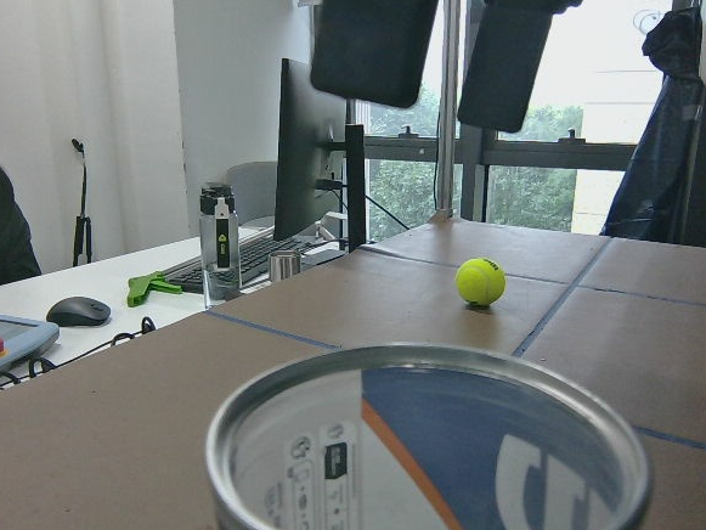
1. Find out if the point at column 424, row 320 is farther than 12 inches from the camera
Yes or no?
Yes
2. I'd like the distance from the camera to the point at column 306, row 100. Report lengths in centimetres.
105.9 centimetres
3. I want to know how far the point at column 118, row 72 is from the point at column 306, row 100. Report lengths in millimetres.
1627 millimetres
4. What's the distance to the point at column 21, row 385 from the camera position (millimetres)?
557 millimetres
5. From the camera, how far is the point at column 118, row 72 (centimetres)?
233.6 centimetres
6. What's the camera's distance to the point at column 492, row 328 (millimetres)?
706 millimetres
